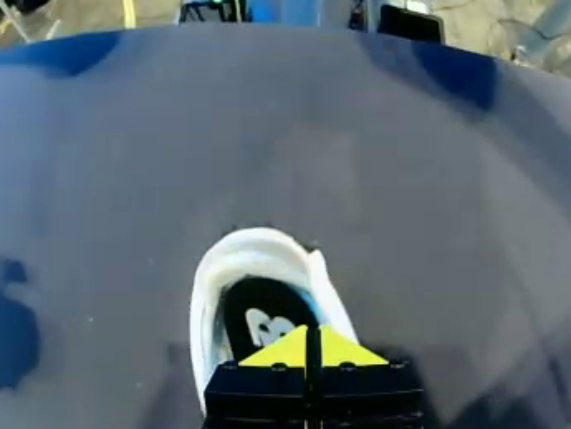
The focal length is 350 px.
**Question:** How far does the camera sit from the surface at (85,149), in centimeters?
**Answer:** 29.5 cm.

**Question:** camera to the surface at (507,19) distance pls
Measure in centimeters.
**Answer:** 134.3 cm.

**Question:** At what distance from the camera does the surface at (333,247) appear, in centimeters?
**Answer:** 27.0 cm.

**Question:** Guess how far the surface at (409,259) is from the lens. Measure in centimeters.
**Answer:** 26.7 cm.

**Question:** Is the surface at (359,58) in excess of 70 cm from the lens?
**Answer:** No.

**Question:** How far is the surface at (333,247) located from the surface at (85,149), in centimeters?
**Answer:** 24.8 cm.

